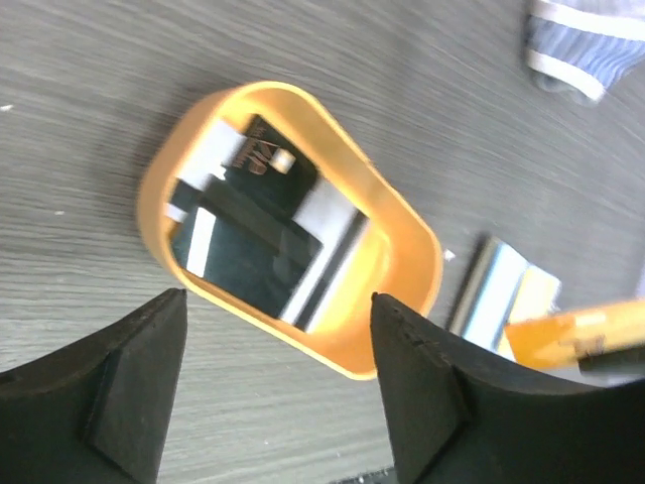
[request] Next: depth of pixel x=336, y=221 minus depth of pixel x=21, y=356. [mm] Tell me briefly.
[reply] By about 94 mm.
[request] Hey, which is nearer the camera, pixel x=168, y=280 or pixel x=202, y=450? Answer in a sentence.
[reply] Pixel x=168, y=280 is closest.
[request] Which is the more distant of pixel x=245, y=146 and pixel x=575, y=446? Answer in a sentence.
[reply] That would be pixel x=245, y=146.
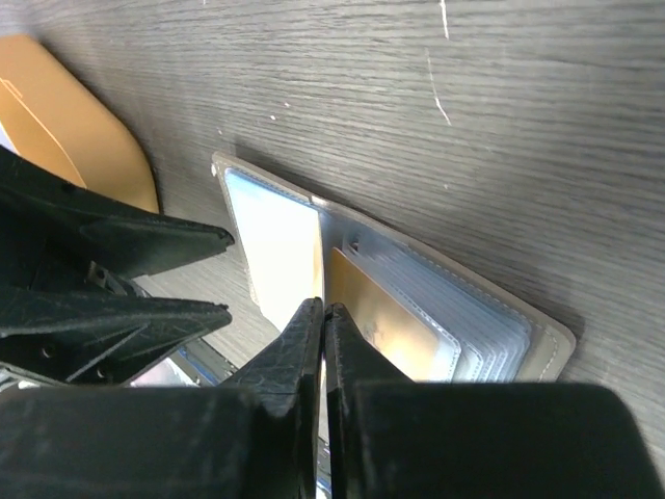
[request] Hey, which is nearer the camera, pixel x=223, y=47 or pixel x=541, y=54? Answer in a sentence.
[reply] Pixel x=541, y=54 is closest.
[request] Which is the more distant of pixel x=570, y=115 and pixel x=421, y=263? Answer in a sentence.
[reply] That would be pixel x=421, y=263.
